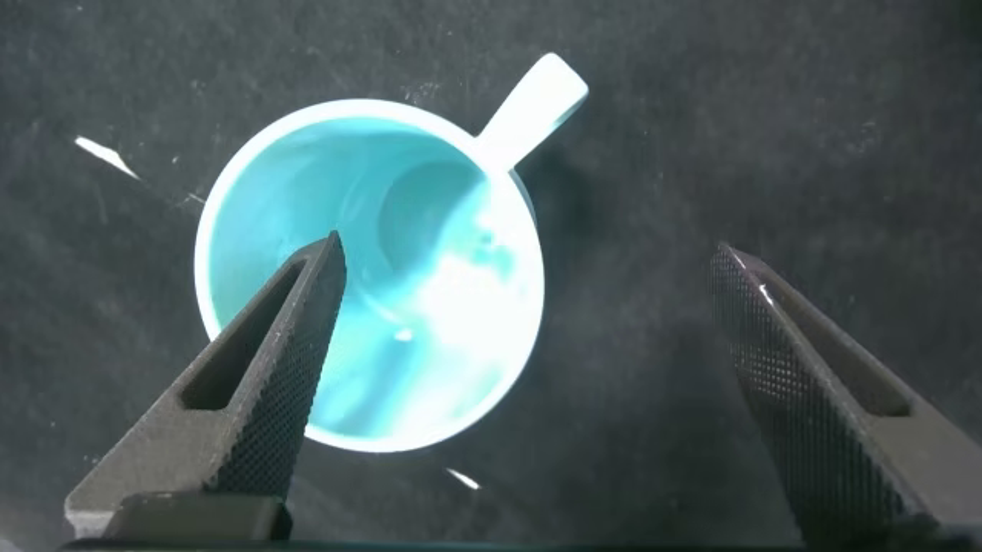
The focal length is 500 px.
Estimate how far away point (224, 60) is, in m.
0.192
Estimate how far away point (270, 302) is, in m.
0.101
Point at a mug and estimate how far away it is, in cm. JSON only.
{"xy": [448, 216], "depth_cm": 19.5}
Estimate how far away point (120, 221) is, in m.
0.211
